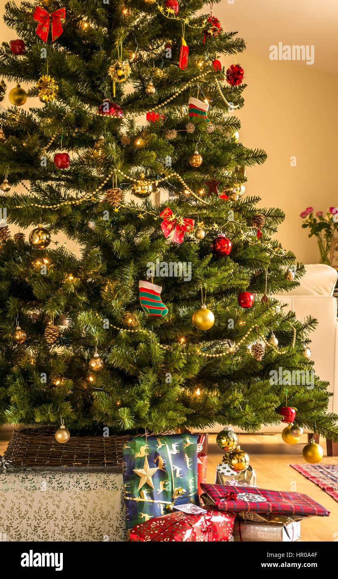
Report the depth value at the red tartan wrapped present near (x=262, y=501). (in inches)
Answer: 72.9
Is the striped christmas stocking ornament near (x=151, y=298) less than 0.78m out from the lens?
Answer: No.
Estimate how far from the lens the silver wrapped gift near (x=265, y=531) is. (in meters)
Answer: 1.842
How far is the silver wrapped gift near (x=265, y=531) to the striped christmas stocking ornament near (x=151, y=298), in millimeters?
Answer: 661
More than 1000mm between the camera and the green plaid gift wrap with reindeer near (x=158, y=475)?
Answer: Yes.
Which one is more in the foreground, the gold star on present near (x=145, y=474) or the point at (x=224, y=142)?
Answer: gold star on present near (x=145, y=474)
